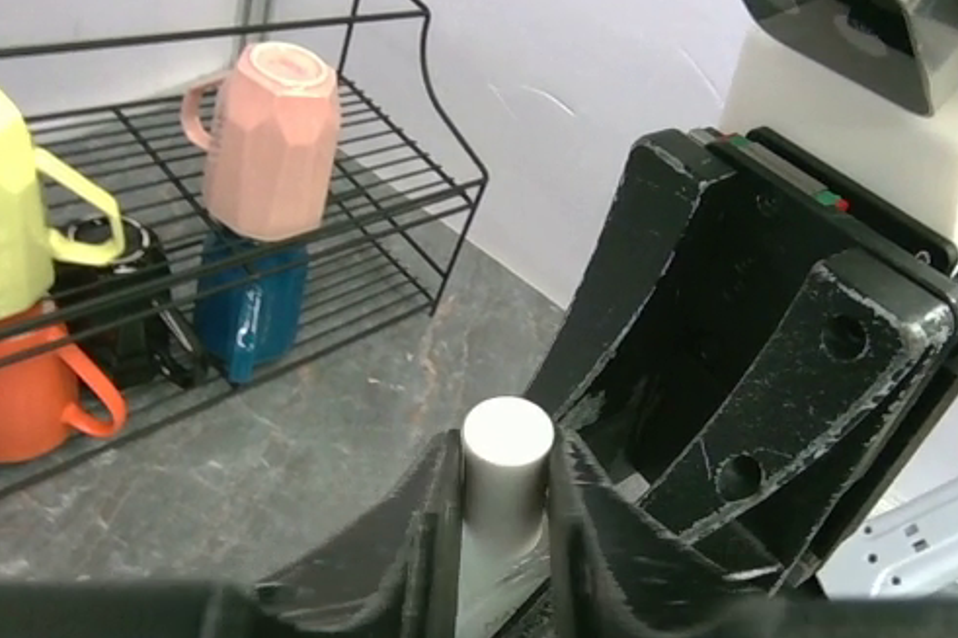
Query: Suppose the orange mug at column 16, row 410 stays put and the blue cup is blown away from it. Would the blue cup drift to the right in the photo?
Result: yes
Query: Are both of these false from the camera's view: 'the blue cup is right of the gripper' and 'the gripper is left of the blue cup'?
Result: yes
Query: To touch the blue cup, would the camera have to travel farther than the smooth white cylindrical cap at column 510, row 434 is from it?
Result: yes
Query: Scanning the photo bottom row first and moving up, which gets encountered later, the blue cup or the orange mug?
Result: the blue cup
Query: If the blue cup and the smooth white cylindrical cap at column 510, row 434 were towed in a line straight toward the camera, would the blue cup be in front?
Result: no
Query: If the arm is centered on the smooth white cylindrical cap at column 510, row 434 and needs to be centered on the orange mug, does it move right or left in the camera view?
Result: left
